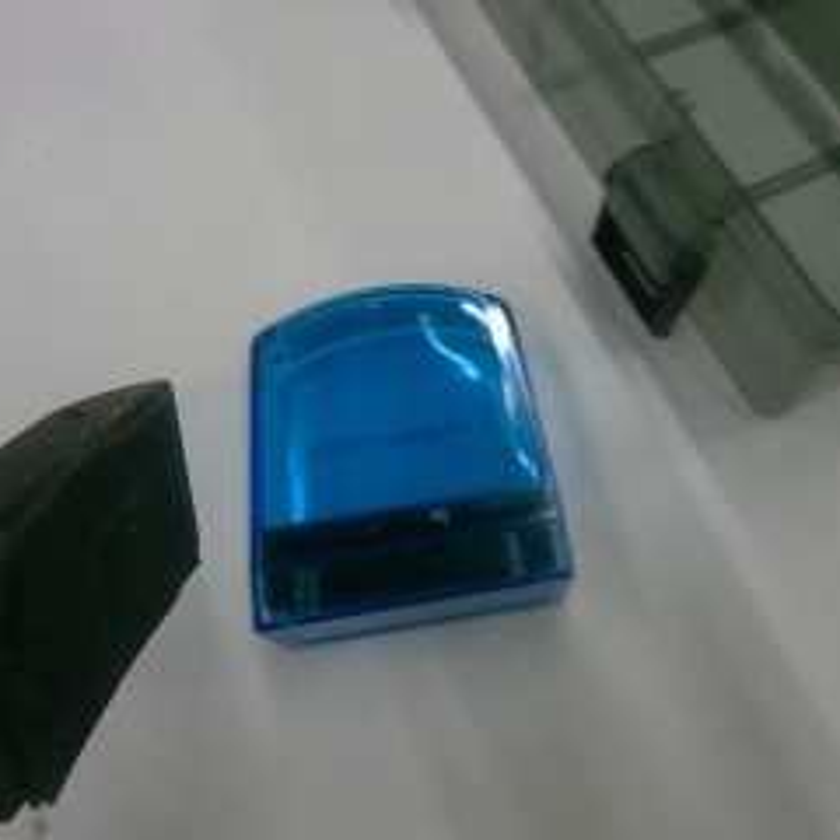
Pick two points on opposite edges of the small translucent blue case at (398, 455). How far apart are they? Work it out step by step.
Real size: about 4.8 cm
Edges: (250, 482), (540, 431)
Apparent size = sqrt((540 - 250)^2 + (482 - 431)^2) = 294 px
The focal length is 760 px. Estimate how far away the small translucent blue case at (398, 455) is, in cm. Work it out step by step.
Depth = focal length * real size / apparent size = 760 * 4.8 / 294 = 12.4 cm
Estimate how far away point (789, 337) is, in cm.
12.5
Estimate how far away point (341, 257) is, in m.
0.161
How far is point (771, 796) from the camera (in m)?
0.124
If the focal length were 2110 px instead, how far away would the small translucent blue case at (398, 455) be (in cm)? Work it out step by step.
Depth = focal length * real size / apparent size = 2110 * 4.8 / 294 = 34.4 cm
